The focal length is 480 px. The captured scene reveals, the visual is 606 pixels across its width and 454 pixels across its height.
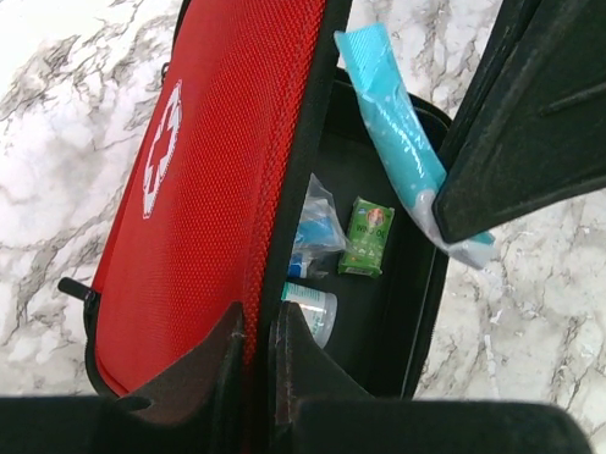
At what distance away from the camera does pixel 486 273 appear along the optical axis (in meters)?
0.443

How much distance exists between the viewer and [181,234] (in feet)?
0.555

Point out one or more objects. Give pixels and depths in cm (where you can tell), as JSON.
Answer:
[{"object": "small green packet", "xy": [368, 234], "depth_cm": 39.9}, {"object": "raised lid", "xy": [221, 162], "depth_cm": 15.7}, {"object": "clear bottle", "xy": [314, 311]}]

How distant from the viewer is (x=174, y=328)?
165mm

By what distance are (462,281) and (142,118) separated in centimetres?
32.2

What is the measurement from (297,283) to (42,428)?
1.183 ft

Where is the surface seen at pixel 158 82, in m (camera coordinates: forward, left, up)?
(0.434, 0.131, 0.130)

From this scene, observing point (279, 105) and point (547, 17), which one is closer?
point (547, 17)

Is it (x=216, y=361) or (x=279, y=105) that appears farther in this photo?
(x=279, y=105)

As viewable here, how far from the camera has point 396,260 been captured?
15.90 inches

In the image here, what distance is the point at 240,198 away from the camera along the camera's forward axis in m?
0.145

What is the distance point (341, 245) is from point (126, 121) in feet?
0.727

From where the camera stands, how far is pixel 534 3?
0.113 meters

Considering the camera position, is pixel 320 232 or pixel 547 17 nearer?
pixel 547 17

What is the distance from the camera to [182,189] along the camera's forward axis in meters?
0.174

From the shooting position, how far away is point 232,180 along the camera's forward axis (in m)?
0.150

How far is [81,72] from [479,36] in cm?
38.7

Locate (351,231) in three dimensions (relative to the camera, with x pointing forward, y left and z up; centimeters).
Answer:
(40.0, -4.0, -0.4)
